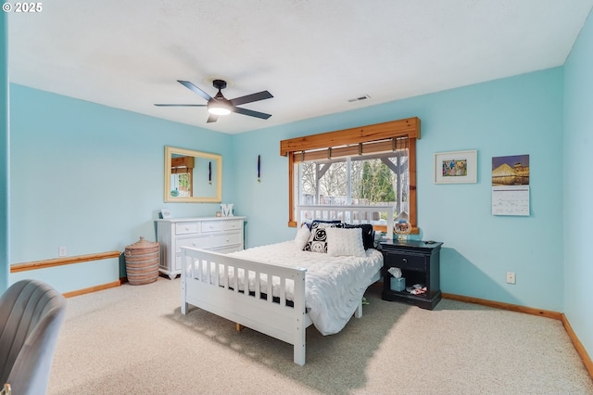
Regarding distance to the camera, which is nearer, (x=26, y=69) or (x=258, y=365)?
(x=258, y=365)

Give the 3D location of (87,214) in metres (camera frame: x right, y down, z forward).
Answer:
(-2.74, 0.22, 3.74)

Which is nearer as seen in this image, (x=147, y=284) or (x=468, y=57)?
(x=468, y=57)

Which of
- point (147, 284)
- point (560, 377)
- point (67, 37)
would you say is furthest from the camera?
point (147, 284)

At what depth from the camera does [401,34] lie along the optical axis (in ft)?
7.36

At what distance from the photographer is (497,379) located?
188cm

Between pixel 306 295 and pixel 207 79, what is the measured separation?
238cm

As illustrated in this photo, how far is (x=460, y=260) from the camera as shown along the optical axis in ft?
10.9

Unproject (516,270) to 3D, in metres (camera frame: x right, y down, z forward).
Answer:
(2.32, 0.77, 3.01)

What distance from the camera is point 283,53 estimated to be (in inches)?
99.7

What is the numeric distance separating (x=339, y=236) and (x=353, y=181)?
1213 mm

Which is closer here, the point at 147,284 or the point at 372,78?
the point at 372,78

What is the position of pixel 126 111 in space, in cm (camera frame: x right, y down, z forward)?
(-245, -124, 411)

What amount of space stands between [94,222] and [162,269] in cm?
114

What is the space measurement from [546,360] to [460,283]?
1254 millimetres

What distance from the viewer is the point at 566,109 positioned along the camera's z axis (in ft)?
8.78

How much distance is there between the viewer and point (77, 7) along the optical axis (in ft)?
6.37

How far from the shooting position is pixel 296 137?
185 inches

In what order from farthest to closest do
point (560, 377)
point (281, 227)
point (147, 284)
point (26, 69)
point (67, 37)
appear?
point (281, 227) > point (147, 284) > point (26, 69) > point (67, 37) > point (560, 377)

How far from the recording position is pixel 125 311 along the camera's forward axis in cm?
303

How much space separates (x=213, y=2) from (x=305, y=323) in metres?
2.29

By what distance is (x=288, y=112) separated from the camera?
4.29 meters

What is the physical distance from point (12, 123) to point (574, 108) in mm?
5588
